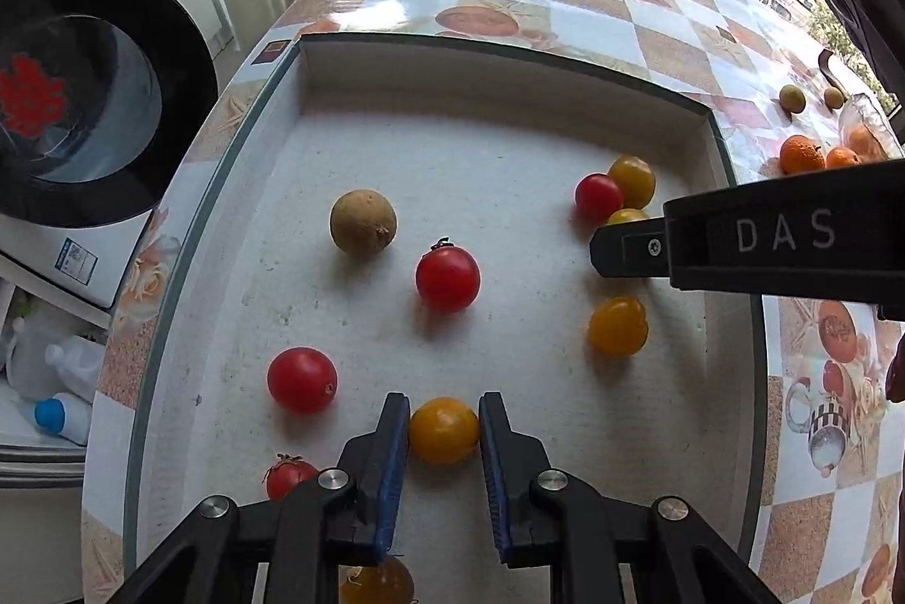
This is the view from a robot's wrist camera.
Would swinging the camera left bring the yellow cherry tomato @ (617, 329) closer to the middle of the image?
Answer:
no
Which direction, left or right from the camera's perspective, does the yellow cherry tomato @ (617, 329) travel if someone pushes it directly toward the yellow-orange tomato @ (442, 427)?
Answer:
left
